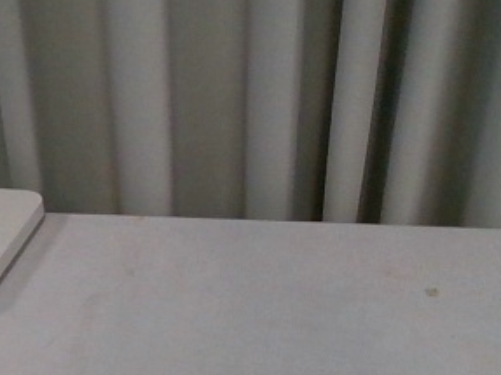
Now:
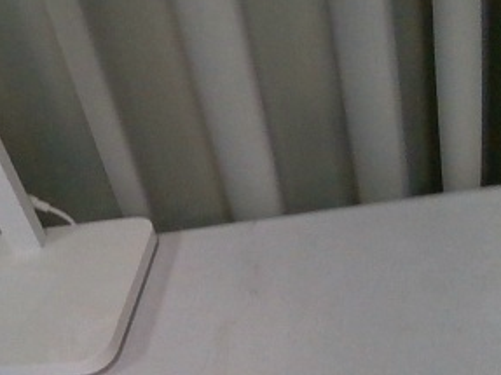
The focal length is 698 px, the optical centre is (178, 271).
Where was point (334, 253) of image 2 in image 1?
[213, 253]
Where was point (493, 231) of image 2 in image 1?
[360, 257]
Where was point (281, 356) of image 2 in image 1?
[147, 329]
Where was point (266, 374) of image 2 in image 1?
[128, 342]
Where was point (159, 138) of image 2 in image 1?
[65, 123]
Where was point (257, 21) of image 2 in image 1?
[180, 28]
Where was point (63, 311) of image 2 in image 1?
out of view
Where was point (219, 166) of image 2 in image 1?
[117, 162]
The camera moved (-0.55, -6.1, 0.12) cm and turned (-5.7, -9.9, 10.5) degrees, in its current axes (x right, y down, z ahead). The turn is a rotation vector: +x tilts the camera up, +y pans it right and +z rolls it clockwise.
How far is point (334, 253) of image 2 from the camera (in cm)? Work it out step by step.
Same point in image 1: (213, 253)
Lens distortion: small
Corrected for the turn = (213, 253) rotated by (5.7, 9.9, -10.5) degrees = (326, 164)
Shift in y = 164 - 253 = -89 px
Pixels from centre = 164 - 271 = -107 px
Depth = (focal length × move down - pixels from centre × move ahead) / shift = (698 × (-6.1) - (-107) × 0.12) / (-89) = (-4257.8 - (-12.84)) / (-89) = -4244.96 / (-89) = 47.7 cm
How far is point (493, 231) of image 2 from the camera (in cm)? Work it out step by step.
Same point in image 1: (360, 257)
Lens distortion: small
Corrected for the turn = (360, 257) rotated by (5.7, 9.9, -10.5) degrees = (485, 137)
Shift in y = 137 - 231 = -94 px
Pixels from centre = 137 - 271 = -134 px
Depth = (focal length × move down - pixels from centre × move ahead) / shift = (698 × (-6.1) - (-134) × 0.12) / (-94) = (-4257.8 - (-16.08)) / (-94) = -4241.72 / (-94) = 45.1 cm
